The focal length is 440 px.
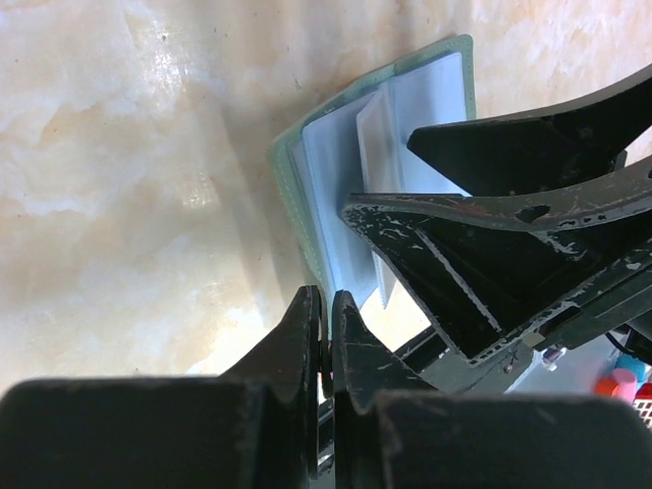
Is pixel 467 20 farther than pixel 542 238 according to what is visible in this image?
Yes

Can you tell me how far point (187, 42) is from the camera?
0.148 m

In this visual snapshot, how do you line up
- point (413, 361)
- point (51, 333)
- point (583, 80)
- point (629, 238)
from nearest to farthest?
point (629, 238) → point (51, 333) → point (413, 361) → point (583, 80)

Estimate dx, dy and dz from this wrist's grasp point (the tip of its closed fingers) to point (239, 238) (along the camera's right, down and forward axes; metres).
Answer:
(-0.036, -0.022, 0.037)

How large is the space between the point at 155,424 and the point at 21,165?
0.422 ft

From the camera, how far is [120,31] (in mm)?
134

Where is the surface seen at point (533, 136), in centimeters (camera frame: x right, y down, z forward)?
(9.1, -4.8, 19.3)

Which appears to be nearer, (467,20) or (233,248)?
(233,248)

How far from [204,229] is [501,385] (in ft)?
1.204

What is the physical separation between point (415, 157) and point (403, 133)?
0.015 m

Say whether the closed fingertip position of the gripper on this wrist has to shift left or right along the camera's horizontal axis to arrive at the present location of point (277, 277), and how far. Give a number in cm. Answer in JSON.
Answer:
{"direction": "left", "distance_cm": 2.2}

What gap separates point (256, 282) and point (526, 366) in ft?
1.217

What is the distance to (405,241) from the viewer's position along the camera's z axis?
17.0cm

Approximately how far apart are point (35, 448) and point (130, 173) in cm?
13.3

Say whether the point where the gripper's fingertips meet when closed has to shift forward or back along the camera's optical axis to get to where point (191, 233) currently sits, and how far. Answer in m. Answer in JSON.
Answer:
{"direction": "forward", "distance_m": 0.021}

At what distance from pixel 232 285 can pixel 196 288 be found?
1.7 cm

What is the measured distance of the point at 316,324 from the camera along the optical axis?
0.361 ft

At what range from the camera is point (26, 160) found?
0.420ft

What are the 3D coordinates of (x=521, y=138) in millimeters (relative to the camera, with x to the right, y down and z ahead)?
(87, -48, 197)

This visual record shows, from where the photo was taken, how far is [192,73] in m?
0.152

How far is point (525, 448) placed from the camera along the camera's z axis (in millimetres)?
30

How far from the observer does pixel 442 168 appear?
0.741 ft

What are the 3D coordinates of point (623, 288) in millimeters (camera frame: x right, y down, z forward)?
(87, 13, 127)

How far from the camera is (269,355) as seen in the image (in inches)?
3.46

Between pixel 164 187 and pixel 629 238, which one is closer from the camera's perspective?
pixel 629 238

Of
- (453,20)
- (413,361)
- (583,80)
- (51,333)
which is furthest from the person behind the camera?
(583,80)

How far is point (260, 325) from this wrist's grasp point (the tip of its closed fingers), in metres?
0.070
